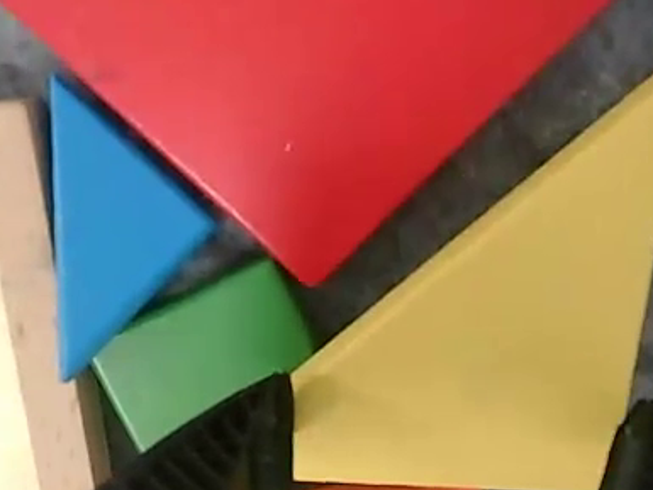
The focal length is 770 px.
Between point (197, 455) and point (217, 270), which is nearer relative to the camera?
point (197, 455)

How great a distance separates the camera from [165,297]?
0.130 meters

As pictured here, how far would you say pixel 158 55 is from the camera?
11.7cm

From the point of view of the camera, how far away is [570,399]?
4.76 inches

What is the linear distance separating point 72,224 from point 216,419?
38 mm

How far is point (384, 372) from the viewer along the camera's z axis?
4.71 inches

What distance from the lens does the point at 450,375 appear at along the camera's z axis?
12.0 cm

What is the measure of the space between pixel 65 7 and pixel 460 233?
70mm

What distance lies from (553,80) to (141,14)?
0.063 metres

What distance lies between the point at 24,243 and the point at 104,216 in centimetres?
1.5

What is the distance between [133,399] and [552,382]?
0.068 metres

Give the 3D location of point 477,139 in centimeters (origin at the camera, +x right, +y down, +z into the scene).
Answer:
(2.4, -1.7, 12.3)

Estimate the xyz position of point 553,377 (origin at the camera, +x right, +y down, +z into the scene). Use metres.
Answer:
(0.035, 0.021, 0.120)

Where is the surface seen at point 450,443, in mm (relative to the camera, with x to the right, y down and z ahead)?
(20, 32, 122)

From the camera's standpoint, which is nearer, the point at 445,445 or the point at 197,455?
the point at 197,455

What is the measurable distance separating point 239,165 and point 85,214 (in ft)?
0.081

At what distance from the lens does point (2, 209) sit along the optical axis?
0.394 feet

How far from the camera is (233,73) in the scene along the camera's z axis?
0.117 metres

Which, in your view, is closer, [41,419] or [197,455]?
[197,455]

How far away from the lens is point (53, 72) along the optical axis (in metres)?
0.123

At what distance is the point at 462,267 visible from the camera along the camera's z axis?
0.116 metres
